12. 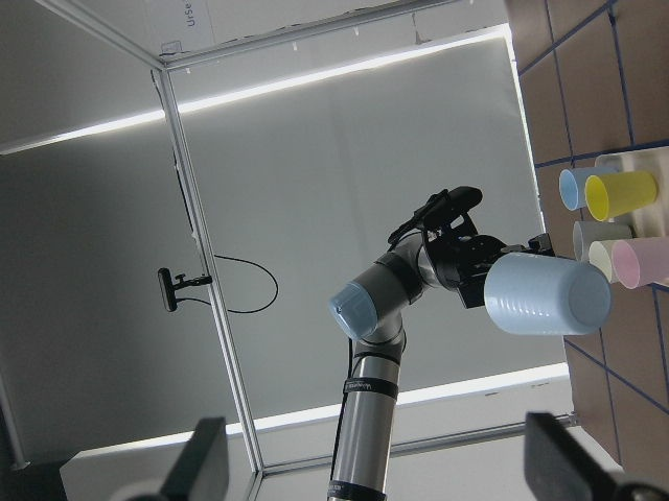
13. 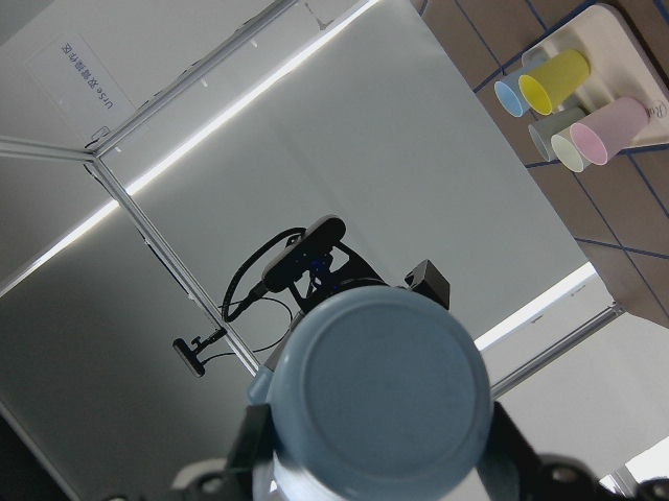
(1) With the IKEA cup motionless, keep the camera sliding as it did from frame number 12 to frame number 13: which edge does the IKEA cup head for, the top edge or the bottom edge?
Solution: The top edge
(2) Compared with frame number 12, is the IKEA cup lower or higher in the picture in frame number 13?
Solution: Higher
